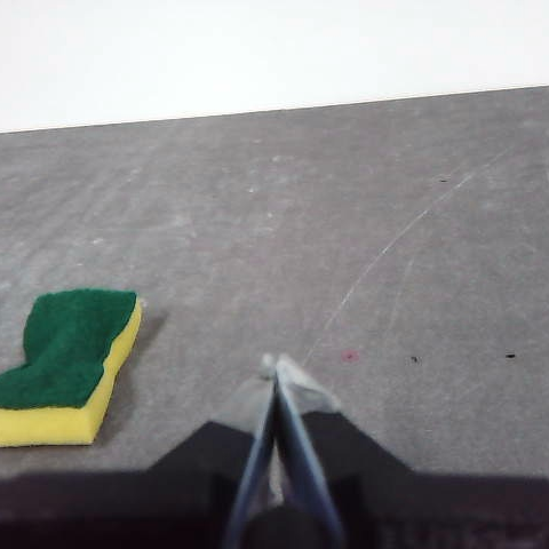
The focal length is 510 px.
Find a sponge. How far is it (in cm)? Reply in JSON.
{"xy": [50, 400], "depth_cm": 25.7}
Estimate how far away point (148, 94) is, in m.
0.762
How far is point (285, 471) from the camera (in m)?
0.111
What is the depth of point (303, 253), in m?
0.415
